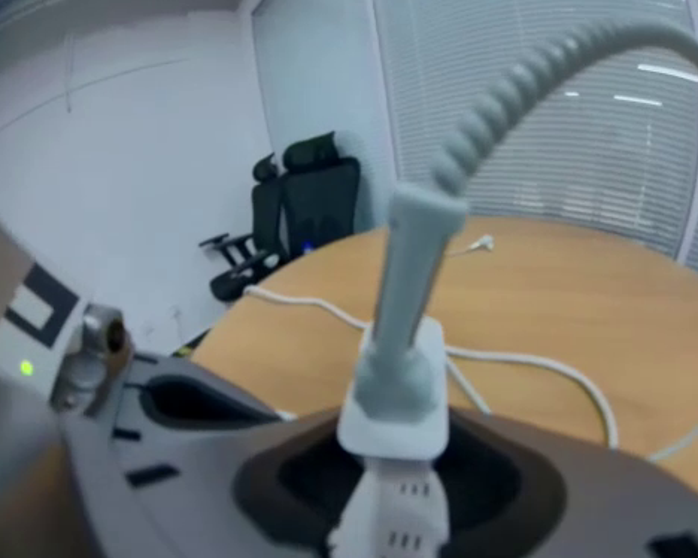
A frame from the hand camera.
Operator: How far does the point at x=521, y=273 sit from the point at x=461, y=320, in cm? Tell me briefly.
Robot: The distance of the point at x=461, y=320 from the point at x=521, y=273 is about 17.2 cm.
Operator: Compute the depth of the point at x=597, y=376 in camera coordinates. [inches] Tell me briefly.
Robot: The distance between the lens and the point at x=597, y=376 is 4.5 in.
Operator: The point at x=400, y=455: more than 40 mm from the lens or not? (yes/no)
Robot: Yes
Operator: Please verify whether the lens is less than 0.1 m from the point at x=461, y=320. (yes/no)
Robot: No
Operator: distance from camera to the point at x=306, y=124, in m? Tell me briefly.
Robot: The estimated depth of the point at x=306, y=124 from the camera is 1.228 m.
